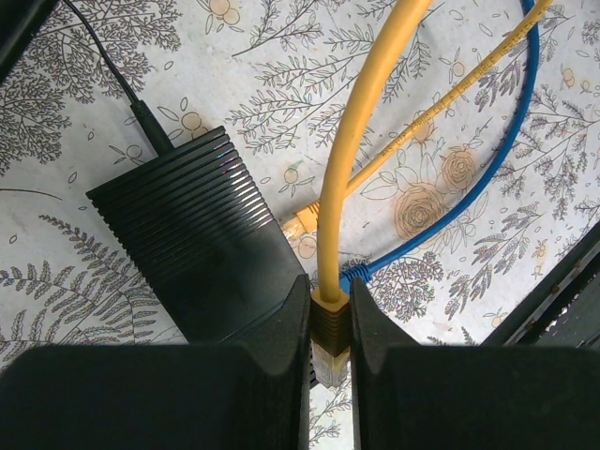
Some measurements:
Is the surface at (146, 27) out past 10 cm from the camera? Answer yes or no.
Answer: yes
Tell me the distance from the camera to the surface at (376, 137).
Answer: approximately 24 cm
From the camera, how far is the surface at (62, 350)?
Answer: approximately 4 cm
